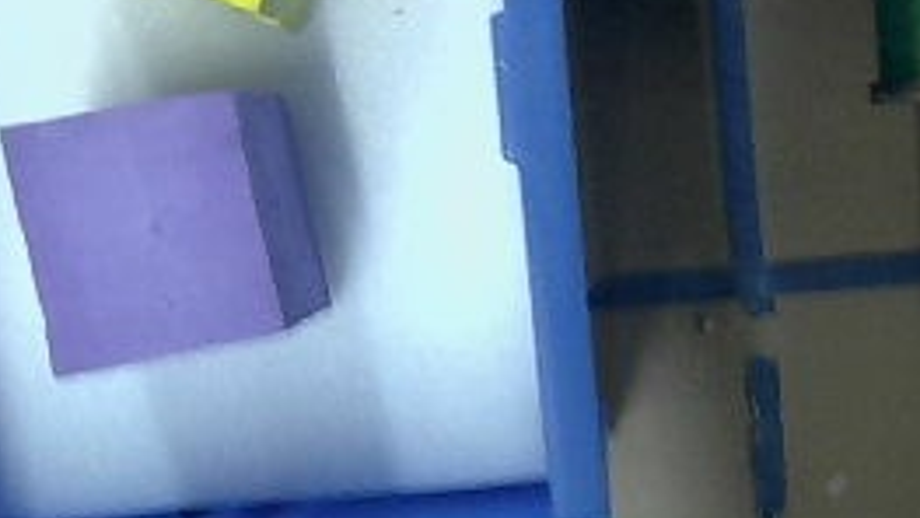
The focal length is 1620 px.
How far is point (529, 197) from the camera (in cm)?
33.8
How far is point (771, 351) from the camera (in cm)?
47.4
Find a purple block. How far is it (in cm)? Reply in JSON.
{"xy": [169, 229], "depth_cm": 39.1}
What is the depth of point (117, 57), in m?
0.447
